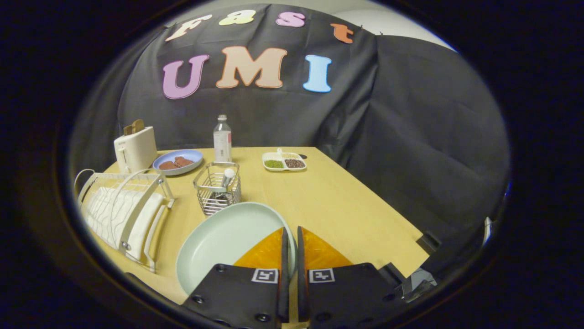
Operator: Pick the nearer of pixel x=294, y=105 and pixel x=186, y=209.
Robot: When pixel x=294, y=105 and pixel x=186, y=209 are compared by distance to the camera, the closer is pixel x=186, y=209.
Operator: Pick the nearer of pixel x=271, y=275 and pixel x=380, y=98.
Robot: When pixel x=271, y=275 and pixel x=380, y=98 are compared by distance to the camera, the closer is pixel x=271, y=275.
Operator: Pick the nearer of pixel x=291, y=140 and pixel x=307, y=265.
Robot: When pixel x=291, y=140 and pixel x=307, y=265 are compared by distance to the camera, the closer is pixel x=307, y=265.
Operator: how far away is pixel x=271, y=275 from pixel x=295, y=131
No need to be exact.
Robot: The vector from pixel x=295, y=131 to pixel x=271, y=275 has a length of 833mm.
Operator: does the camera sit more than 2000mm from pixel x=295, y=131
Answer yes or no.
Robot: No.
